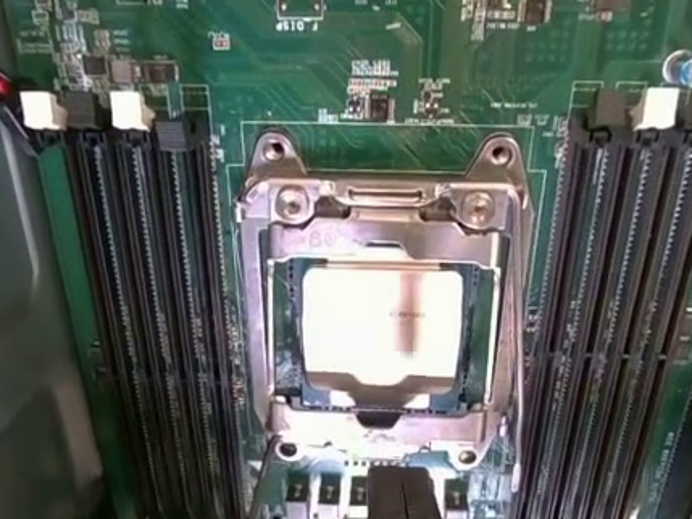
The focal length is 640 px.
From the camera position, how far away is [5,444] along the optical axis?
159 millimetres

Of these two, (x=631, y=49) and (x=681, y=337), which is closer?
(x=631, y=49)

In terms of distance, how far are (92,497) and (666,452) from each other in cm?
18.6

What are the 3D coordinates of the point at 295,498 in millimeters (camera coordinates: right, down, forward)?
(-16, 78, 201)

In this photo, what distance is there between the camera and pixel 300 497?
0.202 metres

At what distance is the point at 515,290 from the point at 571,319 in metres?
0.018

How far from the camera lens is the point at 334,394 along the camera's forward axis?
0.181m

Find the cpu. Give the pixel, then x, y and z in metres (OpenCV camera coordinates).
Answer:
(379, 323), at (0.009, 0.017, 0.170)

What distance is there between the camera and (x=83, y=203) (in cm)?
16.7

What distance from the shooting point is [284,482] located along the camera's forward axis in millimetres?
203

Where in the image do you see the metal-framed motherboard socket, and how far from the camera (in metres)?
[384, 205], 0.161 metres

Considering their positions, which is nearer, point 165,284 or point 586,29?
point 586,29

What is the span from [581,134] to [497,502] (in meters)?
0.121

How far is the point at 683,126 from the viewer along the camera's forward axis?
0.138 m

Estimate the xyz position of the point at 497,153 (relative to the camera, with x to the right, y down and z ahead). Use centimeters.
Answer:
(3.8, -2.6, 15.9)

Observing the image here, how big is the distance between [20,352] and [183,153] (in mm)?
68

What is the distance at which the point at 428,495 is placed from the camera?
0.421 feet

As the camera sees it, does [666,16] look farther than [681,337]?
No

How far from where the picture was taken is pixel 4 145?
15.8cm
